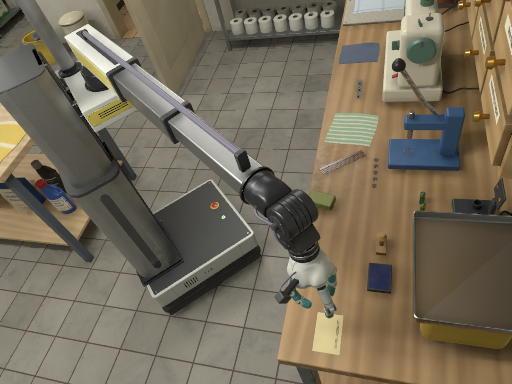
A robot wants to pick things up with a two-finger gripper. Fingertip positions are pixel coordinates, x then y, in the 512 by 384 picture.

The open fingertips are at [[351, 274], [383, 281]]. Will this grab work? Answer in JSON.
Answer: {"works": false, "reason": "finger_hits_object"}

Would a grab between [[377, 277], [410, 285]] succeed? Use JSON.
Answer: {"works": false, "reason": "finger_hits_object"}

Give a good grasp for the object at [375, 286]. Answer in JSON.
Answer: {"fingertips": [[363, 275], [396, 279]]}

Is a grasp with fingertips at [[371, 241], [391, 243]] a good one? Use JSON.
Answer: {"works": true}

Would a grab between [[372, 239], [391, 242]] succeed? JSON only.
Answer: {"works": true}

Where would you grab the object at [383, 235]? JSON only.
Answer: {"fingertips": [[372, 241], [390, 242]]}

